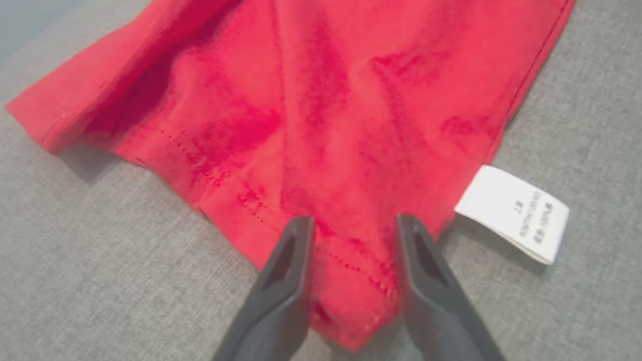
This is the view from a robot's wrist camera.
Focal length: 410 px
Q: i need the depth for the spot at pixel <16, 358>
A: 14.2 cm
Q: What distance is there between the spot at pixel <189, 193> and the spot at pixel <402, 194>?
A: 7.7 cm
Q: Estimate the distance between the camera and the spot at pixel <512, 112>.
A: 14.9 cm
